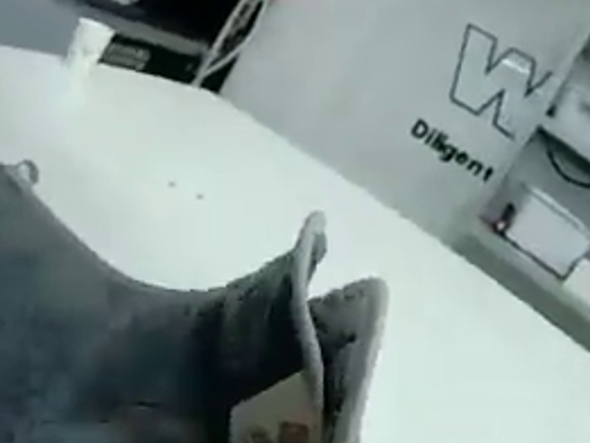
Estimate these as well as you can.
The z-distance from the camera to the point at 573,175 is 184.1 centimeters.
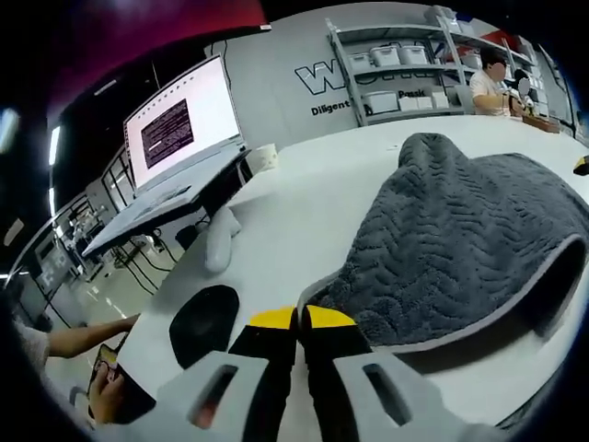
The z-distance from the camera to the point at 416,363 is 8.6 centimeters.
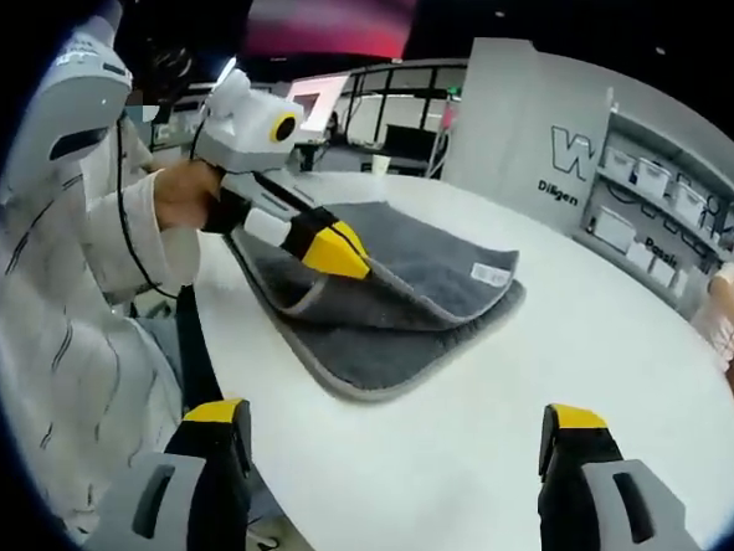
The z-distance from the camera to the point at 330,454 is 12.9 centimeters.
